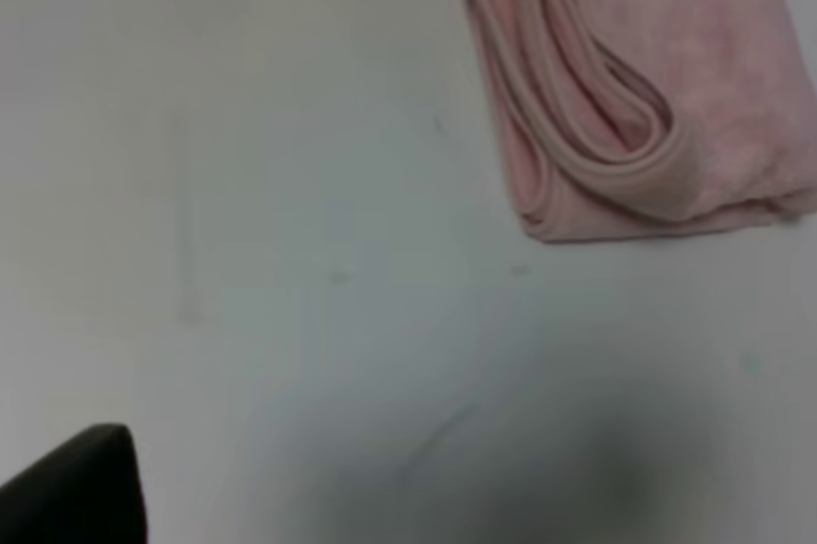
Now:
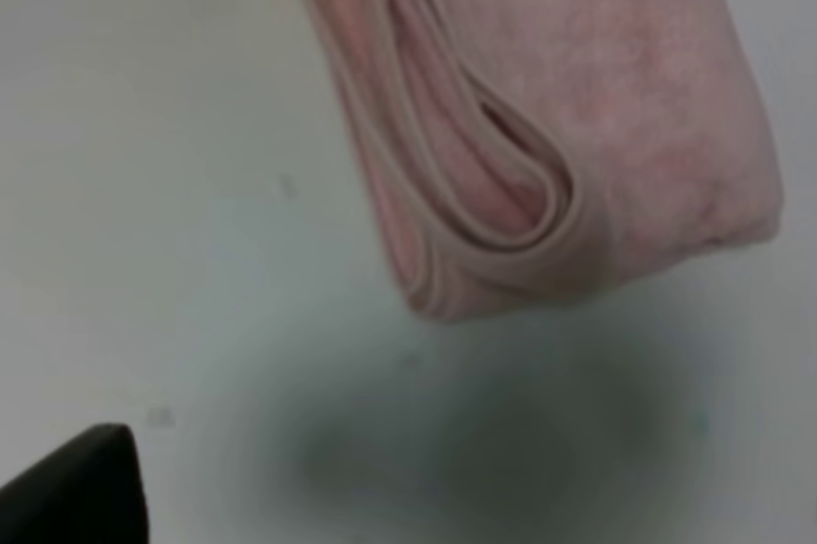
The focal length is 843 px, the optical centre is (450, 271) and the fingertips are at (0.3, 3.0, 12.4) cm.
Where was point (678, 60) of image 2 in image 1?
[752, 57]
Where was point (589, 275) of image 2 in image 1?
[678, 198]
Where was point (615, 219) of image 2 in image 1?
[701, 154]
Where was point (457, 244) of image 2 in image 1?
[578, 160]
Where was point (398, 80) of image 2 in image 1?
[542, 40]
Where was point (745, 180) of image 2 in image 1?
[801, 151]
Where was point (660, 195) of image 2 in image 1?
[734, 150]
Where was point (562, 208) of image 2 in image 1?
[662, 136]
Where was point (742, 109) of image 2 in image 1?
[802, 98]
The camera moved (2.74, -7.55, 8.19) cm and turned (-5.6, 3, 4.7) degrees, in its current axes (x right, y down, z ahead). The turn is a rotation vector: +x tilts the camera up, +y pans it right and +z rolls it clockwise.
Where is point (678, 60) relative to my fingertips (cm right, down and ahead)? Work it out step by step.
Same point in image 1: (752, 57)
Lens distortion: small
With the camera's turn undone = (752, 57) rotated by (5.6, -3, -4.7) degrees = (690, -52)
Shift in y = -52 - 60 = -112 px
Pixels from centre = -52 - 271 = -323 px
Depth = (focal length · move down - pixels from centre · move ahead) / shift = (843 · (-7.55) - (-323) · 8.19) / (-112) = (-6364.65 - (-2645.37)) / (-112) = -3719.28 / (-112) = 33.2 cm
Right of the camera = (x - centre x) · depth / focal length = (678 - 450) · 33.2 / 843 = 9.0 cm
Down from the camera = (y - centre y) · depth / focal length = (60 - 271) · 33.2 / 843 = -8.3 cm
From the fingertips = (right, down, depth) - fingertips = (9.0, -8.3, 33.2) - (0.3, 3.0, 12.4) = (8.7, -11.3, 20.8) cm
Between the fingers? no
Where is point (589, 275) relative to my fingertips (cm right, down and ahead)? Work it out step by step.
Same point in image 1: (678, 198)
Lens distortion: small
With the camera's turn undone = (678, 198) rotated by (5.6, -3, -4.7) degrees = (624, 99)
Shift in y = 99 - 275 = -176 px
Pixels from centre = 99 - 271 = -172 px
Depth = (focal length · move down - pixels from centre · move ahead) / shift = (843 · (-7.55) - (-172) · 8.19) / (-176) = (-6364.65 - (-1408.68)) / (-176) = -4955.97 / (-176) = 28.2 cm
Right of the camera = (x - centre x) · depth / focal length = (589 - 450) · 28.2 / 843 = 4.6 cm
Down from the camera = (y - centre y) · depth / focal length = (275 - 271) · 28.2 / 843 = 0.1 cm
From the fingertips = (right, down, depth) - fingertips = (4.6, 0.1, 28.2) - (0.3, 3.0, 12.4) = (4.3, -2.9, 15.8) cm
Between the fingers? no
